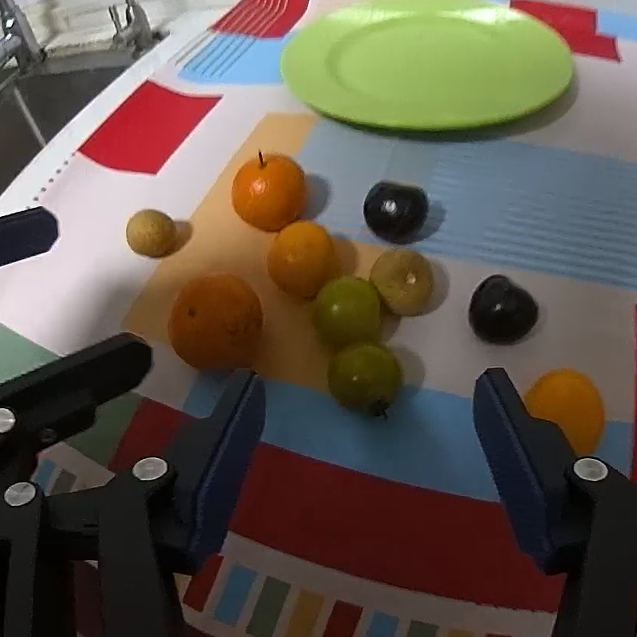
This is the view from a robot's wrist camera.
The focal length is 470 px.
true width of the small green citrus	2.7 cm
